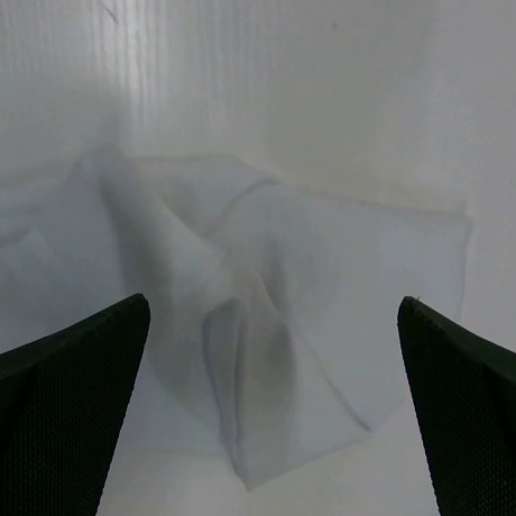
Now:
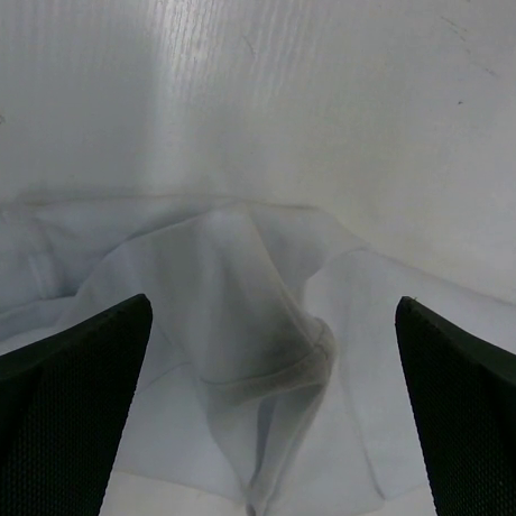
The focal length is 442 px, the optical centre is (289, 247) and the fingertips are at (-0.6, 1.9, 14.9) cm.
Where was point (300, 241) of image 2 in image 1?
[204, 186]
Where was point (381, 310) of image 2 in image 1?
[306, 240]
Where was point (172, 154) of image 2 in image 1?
[55, 127]
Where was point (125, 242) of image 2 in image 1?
[34, 222]
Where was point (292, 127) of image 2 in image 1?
[165, 78]
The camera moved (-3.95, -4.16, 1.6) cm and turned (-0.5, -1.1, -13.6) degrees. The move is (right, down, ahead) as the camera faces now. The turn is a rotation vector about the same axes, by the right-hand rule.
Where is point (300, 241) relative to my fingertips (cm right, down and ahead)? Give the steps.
Same point in image 1: (204, 186)
Lens distortion: small
With the camera's turn undone = (204, 186) rotated by (0.5, 1.1, 13.6) degrees = (230, 165)
Parallax in y = 165 - 241 = -76 px
Pixels from centre = 165 - 247 = -82 px
Depth = (focal length · move down - pixels from centre · move ahead) / parallax = (442 · (-4.16) - (-82) · 1.6) / (-76) = (-1838.72 - (-131.2)) / (-76) = -1707.52 / (-76) = 22.5 cm
Right of the camera = (x - centre x) · depth / focal length = (300 - 289) · 22.5 / 442 = 0.6 cm
Down from the camera = (y - centre y) · depth / focal length = (241 - 247) · 22.5 / 442 = -0.3 cm
From the fingertips = (right, down, depth) - fingertips = (0.6, -0.3, 22.5) - (-0.6, 1.9, 14.9) = (1.2, -2.2, 7.6) cm
Is that point where the fingertips would close? no
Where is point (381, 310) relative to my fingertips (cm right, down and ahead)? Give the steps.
Same point in image 1: (306, 240)
Lens distortion: small
With the camera's turn undone = (306, 240) rotated by (0.5, 1.1, 13.6) degrees = (316, 241)
Parallax in y = 241 - 310 = -69 px
Pixels from centre = 241 - 247 = -6 px
Depth = (focal length · move down - pixels from centre · move ahead) / parallax = (442 · (-4.16) - (-6) · 1.6) / (-69) = (-1838.72 - (-9.6)) / (-69) = -1829.12 / (-69) = 26.5 cm
Right of the camera = (x - centre x) · depth / focal length = (381 - 289) · 26.5 / 442 = 5.5 cm
Down from the camera = (y - centre y) · depth / focal length = (310 - 247) · 26.5 / 442 = 3.8 cm
From the fingertips = (right, down, depth) - fingertips = (5.5, 3.8, 26.5) - (-0.6, 1.9, 14.9) = (6.1, 1.9, 11.6) cm
Is that point where the fingertips would close? no
